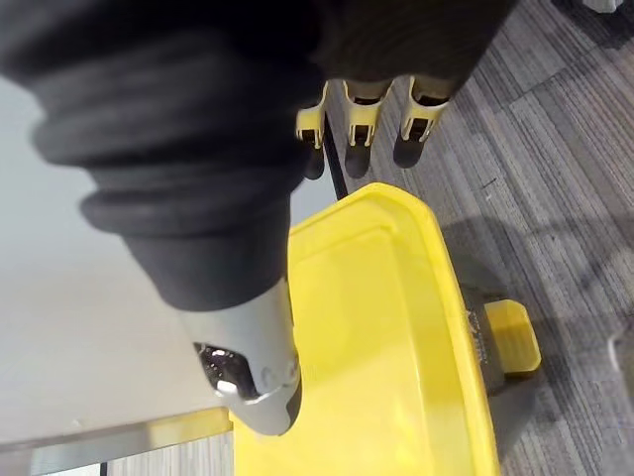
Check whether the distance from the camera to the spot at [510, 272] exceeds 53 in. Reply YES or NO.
NO
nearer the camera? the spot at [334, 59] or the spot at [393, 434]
When the spot at [334, 59] and the spot at [393, 434] are compared by distance to the camera, the closer is the spot at [334, 59].
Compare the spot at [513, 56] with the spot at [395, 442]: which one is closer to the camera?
Comparing how far the spot at [513, 56] and the spot at [395, 442] are from the camera, the nearer is the spot at [395, 442].
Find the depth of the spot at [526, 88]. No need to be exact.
The spot at [526, 88] is at a depth of 24 in.
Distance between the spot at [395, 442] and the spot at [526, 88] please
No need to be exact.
Taking depth into account, the spot at [395, 442] and the spot at [526, 88] are 28 in apart.
